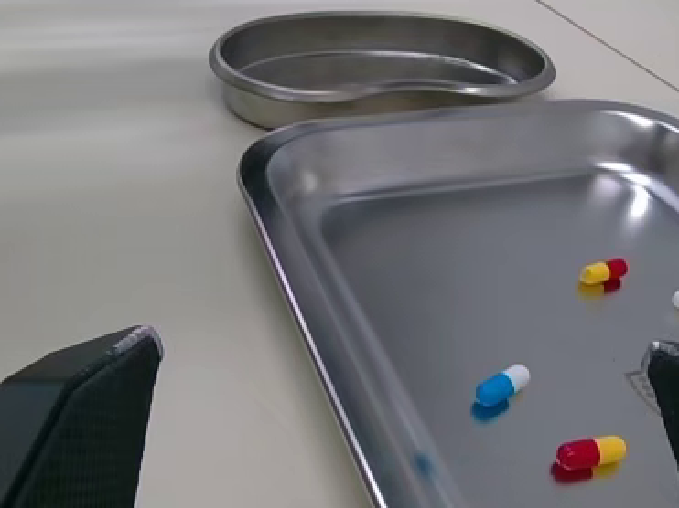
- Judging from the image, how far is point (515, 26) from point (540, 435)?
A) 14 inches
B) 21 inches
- A
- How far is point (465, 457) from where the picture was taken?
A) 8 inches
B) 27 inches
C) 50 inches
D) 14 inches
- A
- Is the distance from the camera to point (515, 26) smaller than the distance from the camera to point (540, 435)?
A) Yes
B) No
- B
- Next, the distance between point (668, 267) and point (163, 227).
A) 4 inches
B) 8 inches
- B
